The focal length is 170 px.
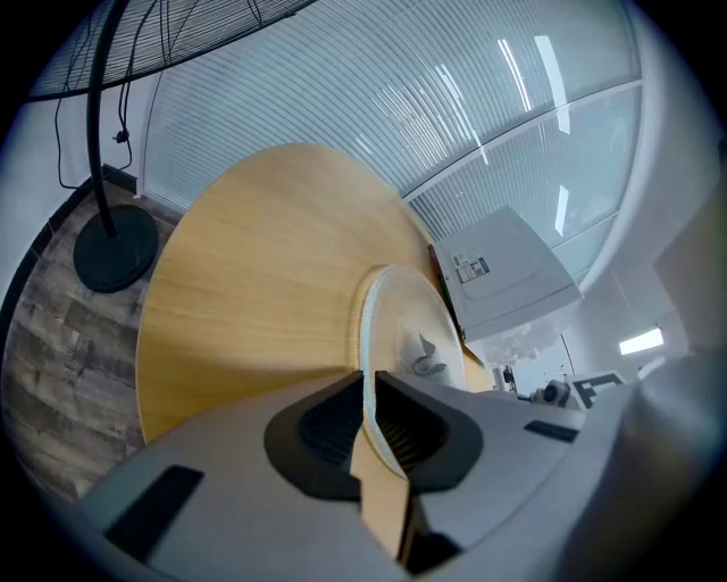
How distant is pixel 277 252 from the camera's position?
10.4cm

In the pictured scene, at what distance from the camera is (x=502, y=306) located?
0.270 m

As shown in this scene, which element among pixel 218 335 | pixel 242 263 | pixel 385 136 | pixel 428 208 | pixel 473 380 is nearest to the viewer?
pixel 218 335

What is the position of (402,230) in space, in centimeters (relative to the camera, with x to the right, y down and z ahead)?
(8.4, -13.5, 36.9)

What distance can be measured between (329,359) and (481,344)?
0.328 meters

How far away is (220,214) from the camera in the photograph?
7.9 cm

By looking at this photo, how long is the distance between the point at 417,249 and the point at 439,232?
57.1 centimetres

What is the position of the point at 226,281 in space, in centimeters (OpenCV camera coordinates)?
(-7.0, -0.5, 7.3)

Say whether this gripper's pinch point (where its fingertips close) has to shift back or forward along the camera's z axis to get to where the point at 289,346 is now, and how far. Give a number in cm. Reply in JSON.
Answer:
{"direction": "back", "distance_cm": 2.2}

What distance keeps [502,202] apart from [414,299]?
3.026 feet

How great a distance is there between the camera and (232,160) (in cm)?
45.2

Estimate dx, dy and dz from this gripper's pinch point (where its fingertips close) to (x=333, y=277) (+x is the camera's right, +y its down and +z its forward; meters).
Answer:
(-0.034, -0.063, 0.028)

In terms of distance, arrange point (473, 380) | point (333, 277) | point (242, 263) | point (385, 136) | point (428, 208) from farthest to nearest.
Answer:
point (428, 208) → point (385, 136) → point (473, 380) → point (333, 277) → point (242, 263)

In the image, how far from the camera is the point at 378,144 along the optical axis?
0.501m

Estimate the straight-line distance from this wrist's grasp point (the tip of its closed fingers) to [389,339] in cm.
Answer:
4.3

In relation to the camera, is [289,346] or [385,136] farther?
[385,136]

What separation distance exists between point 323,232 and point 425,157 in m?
0.656

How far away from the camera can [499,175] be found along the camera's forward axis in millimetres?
565

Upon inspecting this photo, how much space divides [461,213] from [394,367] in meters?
0.882

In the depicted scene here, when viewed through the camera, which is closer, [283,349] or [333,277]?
[283,349]

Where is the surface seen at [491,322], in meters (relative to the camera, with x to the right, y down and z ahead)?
(0.235, 0.060, 0.275)

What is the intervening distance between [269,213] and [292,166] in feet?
0.288

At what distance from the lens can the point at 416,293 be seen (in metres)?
0.218

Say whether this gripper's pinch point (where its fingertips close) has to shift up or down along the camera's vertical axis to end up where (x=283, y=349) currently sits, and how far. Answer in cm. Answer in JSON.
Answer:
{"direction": "up", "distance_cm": 2.2}

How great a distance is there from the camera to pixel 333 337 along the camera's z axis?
114 millimetres

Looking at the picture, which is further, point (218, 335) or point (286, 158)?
point (286, 158)

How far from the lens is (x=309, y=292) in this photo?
0.113 meters
